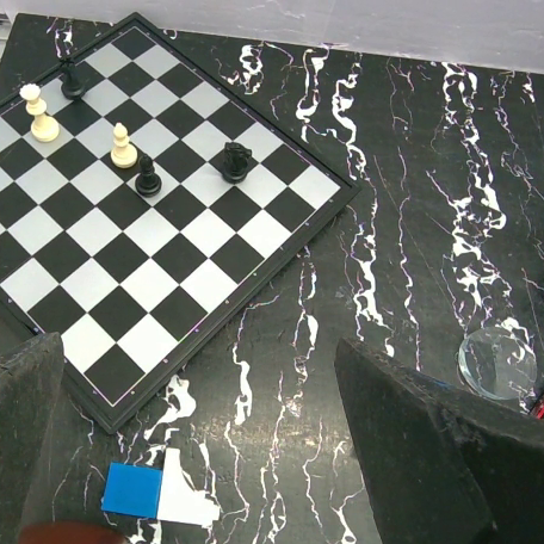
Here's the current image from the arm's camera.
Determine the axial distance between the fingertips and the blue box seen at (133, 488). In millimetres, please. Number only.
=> 21
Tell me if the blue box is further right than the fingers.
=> no
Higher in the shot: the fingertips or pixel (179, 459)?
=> the fingertips
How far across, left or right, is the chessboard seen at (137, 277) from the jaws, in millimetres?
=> left by 55
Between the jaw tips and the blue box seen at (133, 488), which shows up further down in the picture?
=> the blue box seen at (133, 488)
